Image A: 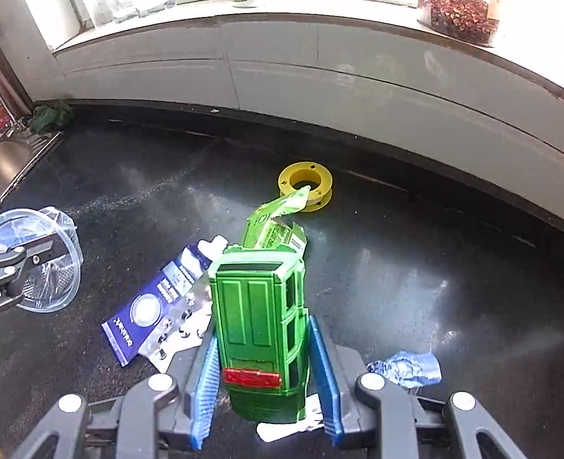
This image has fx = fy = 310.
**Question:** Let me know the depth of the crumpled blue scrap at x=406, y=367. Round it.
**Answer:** 0.19m

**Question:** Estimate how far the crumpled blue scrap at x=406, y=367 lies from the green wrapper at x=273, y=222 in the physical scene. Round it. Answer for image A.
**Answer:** 0.16m

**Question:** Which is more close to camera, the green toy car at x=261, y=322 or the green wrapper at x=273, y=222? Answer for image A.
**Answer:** the green toy car

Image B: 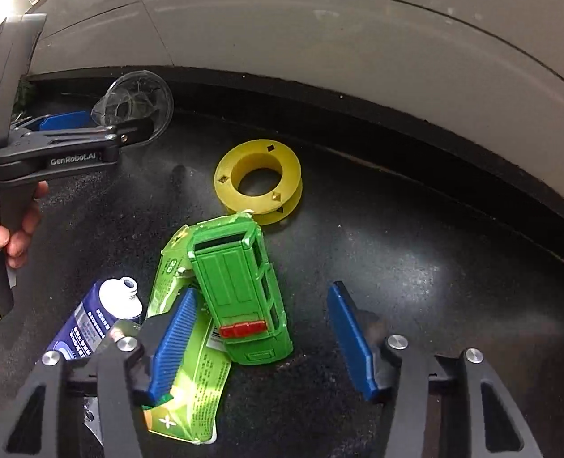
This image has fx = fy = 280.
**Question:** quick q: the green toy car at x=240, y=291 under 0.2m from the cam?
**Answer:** yep

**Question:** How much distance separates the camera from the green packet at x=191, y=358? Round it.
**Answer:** 0.12m

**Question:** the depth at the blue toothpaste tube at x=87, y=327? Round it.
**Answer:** 0.15m

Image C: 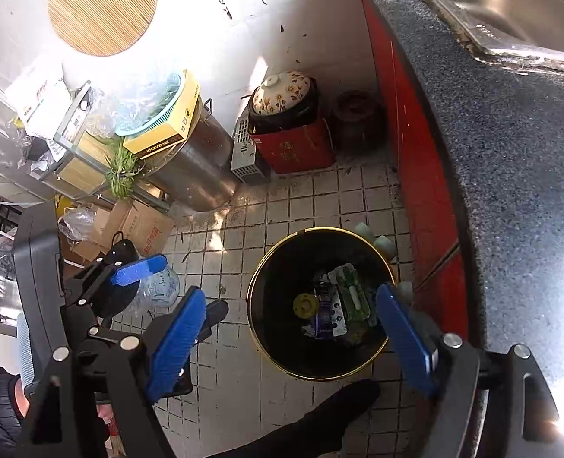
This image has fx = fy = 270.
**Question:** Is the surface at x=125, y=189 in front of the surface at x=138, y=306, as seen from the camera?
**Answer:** yep

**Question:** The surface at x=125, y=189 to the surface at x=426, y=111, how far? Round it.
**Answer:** 1.03m

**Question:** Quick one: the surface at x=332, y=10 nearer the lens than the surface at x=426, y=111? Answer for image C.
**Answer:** nope

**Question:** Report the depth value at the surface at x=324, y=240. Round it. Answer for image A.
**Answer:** 0.30m

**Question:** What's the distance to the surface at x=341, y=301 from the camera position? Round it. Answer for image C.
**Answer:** 0.57m

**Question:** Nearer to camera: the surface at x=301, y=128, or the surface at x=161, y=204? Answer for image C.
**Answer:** the surface at x=301, y=128

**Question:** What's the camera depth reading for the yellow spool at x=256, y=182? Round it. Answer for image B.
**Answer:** 0.19m

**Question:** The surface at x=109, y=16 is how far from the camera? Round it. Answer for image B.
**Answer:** 0.15m

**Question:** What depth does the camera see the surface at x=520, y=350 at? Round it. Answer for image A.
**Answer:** 0.21m

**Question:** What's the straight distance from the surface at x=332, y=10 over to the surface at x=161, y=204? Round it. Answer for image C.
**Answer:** 1.16m

